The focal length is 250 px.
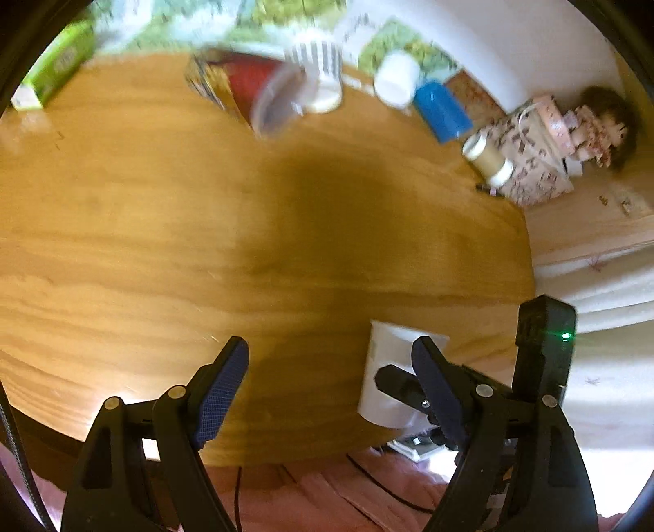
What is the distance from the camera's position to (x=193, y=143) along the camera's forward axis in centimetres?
18.9

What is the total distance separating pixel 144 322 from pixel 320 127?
26.1 centimetres

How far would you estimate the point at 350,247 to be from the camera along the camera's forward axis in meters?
0.242

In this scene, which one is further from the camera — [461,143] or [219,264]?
[461,143]

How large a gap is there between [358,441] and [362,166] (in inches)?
11.66

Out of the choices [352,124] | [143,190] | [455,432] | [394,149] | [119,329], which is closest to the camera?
[455,432]

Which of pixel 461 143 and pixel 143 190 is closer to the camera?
pixel 143 190

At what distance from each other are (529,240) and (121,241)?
74.3cm

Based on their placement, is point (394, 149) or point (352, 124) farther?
point (394, 149)

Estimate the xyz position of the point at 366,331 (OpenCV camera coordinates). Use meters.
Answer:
(0.038, 0.056, 0.237)

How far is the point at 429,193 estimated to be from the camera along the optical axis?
0.308 meters

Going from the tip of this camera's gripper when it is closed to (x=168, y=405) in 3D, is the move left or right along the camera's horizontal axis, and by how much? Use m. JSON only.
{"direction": "left", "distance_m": 0.051}

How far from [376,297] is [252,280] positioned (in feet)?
0.396

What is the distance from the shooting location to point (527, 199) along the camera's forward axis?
430mm

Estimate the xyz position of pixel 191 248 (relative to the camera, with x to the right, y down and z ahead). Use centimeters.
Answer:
(-10.8, -2.0, 18.1)

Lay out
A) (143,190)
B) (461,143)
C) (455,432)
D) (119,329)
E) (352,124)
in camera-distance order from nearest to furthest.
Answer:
1. (455,432)
2. (119,329)
3. (143,190)
4. (352,124)
5. (461,143)

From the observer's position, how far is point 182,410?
0.063 m

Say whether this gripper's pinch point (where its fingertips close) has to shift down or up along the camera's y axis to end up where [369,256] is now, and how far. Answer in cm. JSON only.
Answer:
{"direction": "up", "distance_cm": 5.2}

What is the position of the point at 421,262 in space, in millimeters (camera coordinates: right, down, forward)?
(111, -13, 281)

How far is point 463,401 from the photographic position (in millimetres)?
64

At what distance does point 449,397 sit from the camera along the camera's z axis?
71 mm

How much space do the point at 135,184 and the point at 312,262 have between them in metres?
0.179

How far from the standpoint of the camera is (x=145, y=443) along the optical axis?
135 mm

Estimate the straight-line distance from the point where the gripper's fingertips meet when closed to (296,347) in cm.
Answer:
8.5

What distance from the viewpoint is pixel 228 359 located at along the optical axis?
0.296 feet

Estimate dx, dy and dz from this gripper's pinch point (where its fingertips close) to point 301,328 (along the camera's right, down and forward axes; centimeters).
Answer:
(-2.2, 1.2, 8.0)

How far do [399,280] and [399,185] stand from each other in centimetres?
11.8
